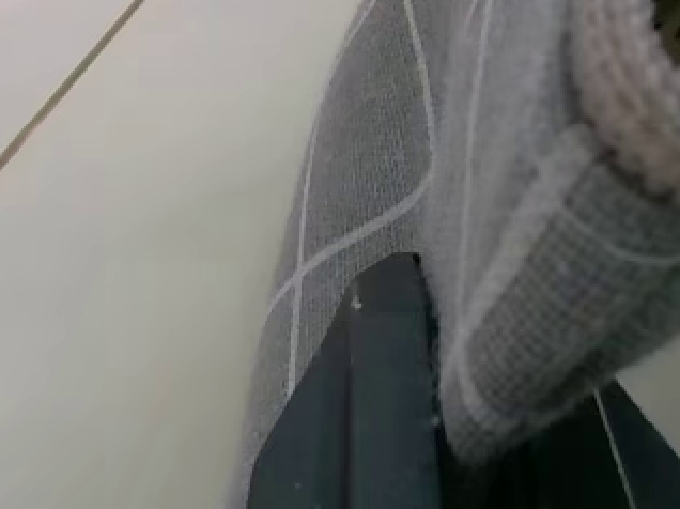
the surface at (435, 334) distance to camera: 7 centimeters
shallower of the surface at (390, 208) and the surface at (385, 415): the surface at (385, 415)
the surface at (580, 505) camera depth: 6 centimeters
